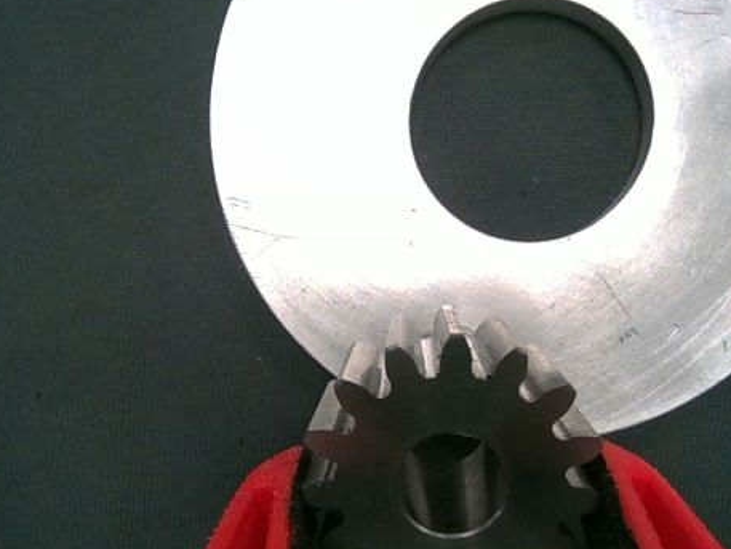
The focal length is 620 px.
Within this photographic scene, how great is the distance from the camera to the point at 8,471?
0.151 m

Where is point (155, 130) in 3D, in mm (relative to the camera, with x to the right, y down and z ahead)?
(-48, -33, 146)

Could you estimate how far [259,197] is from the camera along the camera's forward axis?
0.456 feet

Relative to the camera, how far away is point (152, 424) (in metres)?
0.147

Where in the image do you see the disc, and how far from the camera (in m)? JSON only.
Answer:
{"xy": [359, 213], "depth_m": 0.137}

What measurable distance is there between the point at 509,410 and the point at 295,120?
0.085 meters

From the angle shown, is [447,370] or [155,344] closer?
[447,370]

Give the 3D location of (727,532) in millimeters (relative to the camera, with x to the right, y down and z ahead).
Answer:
(83, 59, 133)

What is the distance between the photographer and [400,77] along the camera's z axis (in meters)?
0.135

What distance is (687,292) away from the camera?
12.9 cm

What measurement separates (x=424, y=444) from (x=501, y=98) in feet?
0.269

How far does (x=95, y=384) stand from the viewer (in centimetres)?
14.8

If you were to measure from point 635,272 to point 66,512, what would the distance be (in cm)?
14.5

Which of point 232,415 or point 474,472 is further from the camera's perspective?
point 232,415

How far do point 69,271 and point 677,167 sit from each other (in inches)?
5.48

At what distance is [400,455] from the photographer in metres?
0.080

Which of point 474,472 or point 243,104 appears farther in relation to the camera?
point 243,104

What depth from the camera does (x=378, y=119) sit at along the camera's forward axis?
0.136m
